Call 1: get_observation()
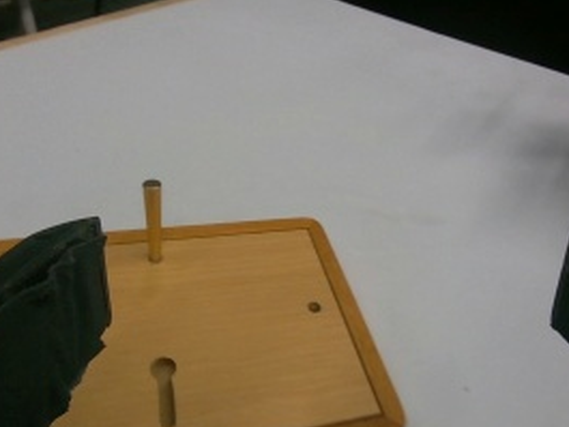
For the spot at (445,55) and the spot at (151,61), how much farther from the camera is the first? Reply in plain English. Around 9.8 cm deeper.
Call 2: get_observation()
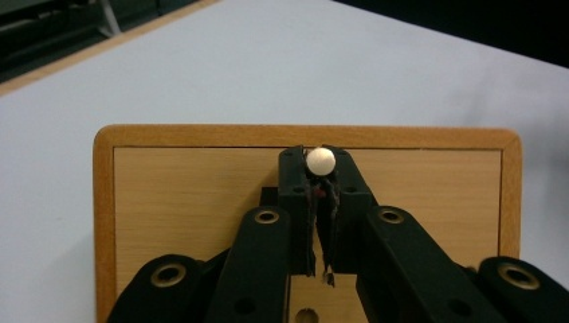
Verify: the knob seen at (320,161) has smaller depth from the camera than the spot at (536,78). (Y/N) Y.
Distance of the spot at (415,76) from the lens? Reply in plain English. Its depth is about 32.2 cm.
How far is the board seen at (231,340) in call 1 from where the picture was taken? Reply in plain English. I'd estimate 18.9 cm.
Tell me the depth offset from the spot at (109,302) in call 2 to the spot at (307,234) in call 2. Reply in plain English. Close to -3.6 cm.
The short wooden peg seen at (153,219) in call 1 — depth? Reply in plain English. It's roughly 20.5 cm from the lens.
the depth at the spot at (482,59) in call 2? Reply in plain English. Roughly 35.1 cm from the viewpoint.
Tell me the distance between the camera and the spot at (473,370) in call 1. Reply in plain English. About 21.6 cm.
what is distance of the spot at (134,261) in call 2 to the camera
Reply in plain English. Roughly 10.9 cm from the viewpoint.
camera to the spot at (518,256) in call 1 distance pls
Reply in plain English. 28.1 cm.
